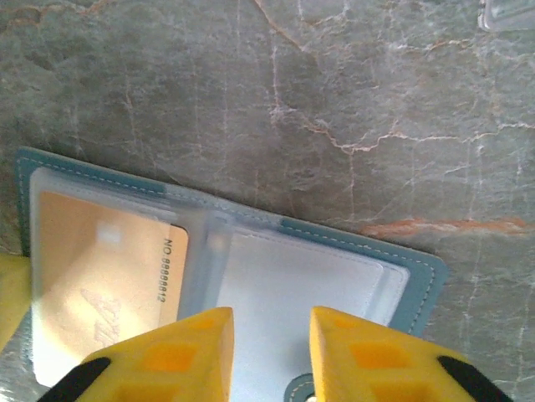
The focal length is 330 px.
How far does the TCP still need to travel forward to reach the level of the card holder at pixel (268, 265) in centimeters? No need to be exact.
3 cm
